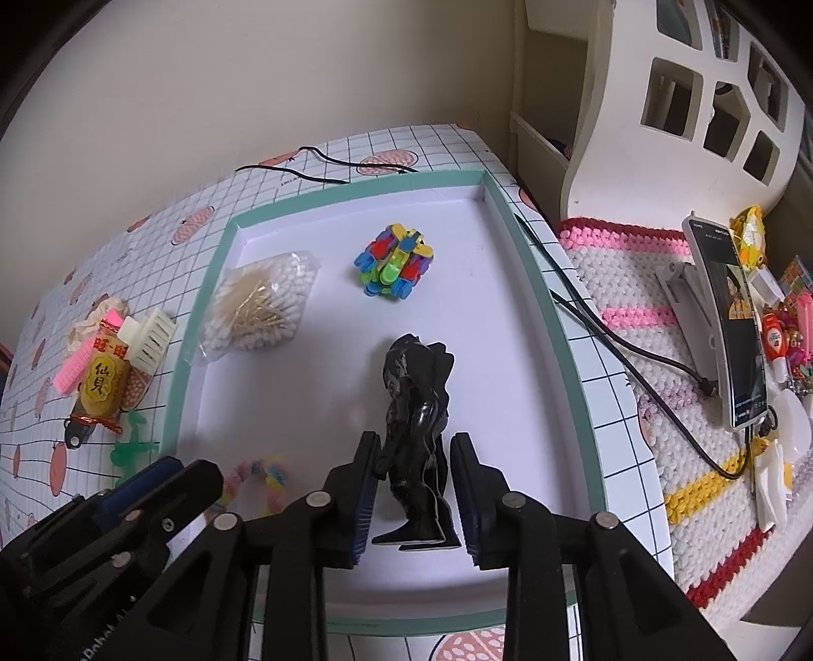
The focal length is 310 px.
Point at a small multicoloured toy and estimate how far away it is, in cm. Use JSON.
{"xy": [394, 262], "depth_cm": 17.1}
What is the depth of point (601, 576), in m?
0.047
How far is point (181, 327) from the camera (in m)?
0.218
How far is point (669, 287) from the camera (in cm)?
20.0
